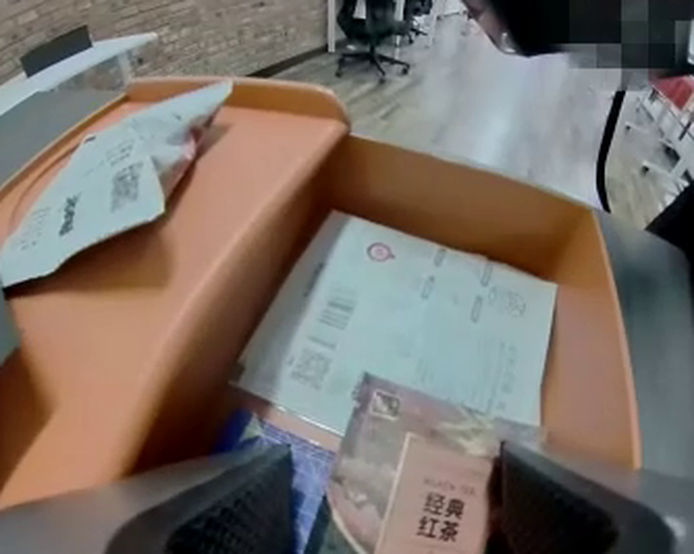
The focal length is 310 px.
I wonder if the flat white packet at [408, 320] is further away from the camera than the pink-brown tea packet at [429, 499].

yes

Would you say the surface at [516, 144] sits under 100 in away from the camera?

yes

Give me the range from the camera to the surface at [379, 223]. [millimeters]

167 mm

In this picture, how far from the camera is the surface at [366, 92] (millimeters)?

2180 mm

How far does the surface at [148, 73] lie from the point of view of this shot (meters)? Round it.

1.54 m

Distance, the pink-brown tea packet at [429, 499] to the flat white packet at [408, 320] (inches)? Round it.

3 in

